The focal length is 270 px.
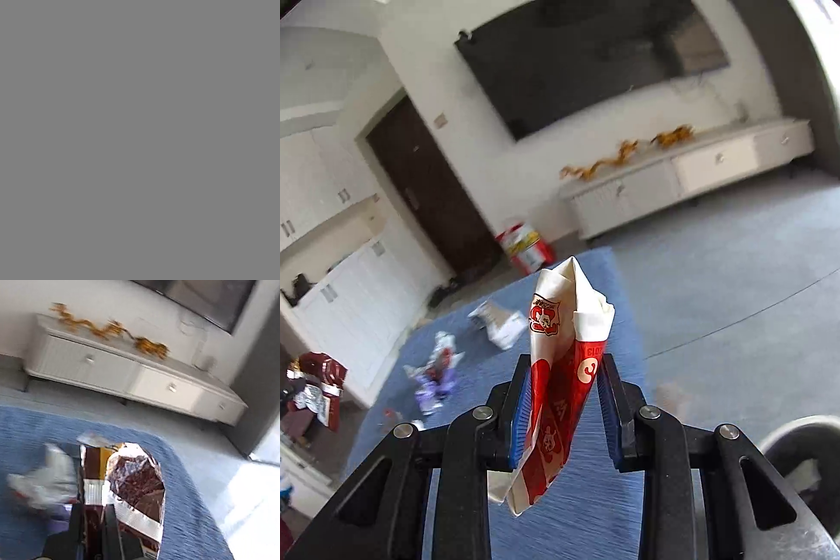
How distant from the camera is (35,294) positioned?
142.5cm

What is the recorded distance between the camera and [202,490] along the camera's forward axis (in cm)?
149.3

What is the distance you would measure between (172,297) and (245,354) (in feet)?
3.341

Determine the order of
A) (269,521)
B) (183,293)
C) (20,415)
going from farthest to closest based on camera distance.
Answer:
(183,293) > (269,521) > (20,415)

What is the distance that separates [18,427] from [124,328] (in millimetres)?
1494

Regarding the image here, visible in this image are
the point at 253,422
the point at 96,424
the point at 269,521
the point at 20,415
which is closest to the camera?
the point at 20,415

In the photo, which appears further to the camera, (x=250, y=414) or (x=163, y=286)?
(x=250, y=414)

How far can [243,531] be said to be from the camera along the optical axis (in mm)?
1356

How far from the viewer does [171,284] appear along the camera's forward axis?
5.548 feet

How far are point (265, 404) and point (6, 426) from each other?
219.7cm

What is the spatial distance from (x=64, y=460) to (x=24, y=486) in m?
0.082

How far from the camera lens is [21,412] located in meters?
0.481

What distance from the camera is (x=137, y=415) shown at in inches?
75.30

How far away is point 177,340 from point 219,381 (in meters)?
0.622

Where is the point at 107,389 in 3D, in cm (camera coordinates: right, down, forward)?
(-19.9, -19.1, 169.9)

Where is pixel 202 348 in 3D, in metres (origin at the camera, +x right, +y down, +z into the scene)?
(0.529, -0.588, 2.163)

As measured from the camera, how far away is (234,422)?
7.833 ft

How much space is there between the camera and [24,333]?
1532 millimetres

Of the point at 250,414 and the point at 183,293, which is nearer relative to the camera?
the point at 183,293

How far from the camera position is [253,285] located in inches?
75.18

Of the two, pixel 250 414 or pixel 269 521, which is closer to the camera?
pixel 269 521

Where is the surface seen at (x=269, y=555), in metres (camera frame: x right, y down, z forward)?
(0.760, 0.727, 1.271)

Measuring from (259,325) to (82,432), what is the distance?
2.318 metres
